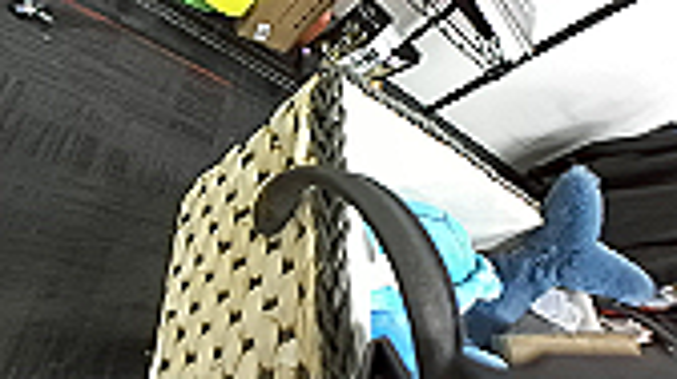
Q: From the camera's point of view, which is nearer: point x=203, y=102 or point x=638, y=223?
A: Point x=203, y=102.
Q: How far off is point x=364, y=30 from whoever took this picture? Round it.
A: Approx. 0.82 m.
Q: How much larger is the depth of point x=634, y=251 than that of point x=22, y=304? Round it.
A: Approx. 0.57 m.
Q: So how far away from us is point x=622, y=183 in this picture? Round it.
A: Approx. 1.37 m.
Q: What's the z-distance of point x=171, y=131 from the camera? Round it.
A: Approx. 0.92 m.
